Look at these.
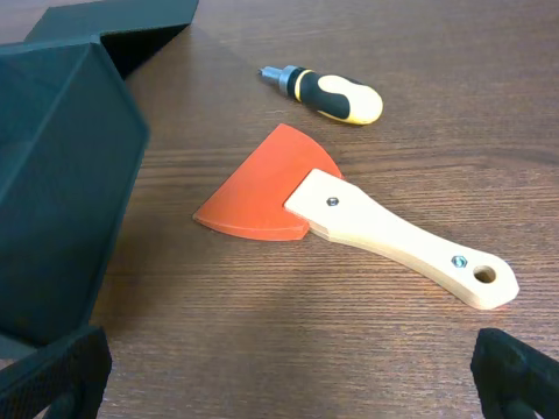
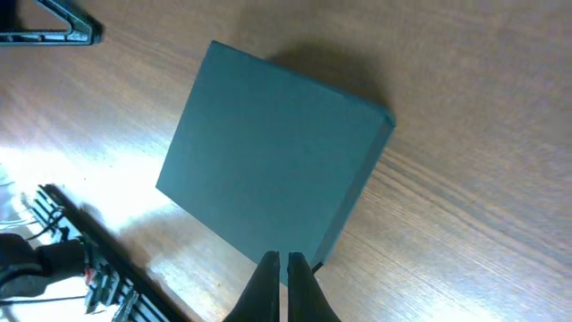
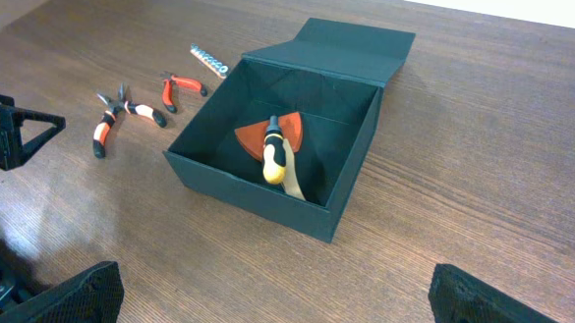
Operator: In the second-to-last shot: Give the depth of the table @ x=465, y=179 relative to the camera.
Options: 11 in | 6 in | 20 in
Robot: 11 in
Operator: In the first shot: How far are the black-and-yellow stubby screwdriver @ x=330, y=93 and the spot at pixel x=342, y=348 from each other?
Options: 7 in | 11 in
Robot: 7 in
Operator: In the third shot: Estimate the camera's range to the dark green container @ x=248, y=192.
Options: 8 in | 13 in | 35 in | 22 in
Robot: 13 in
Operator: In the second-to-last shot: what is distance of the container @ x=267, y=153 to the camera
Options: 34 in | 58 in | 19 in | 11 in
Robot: 11 in
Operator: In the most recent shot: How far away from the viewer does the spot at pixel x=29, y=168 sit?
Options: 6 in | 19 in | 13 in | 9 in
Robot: 19 in
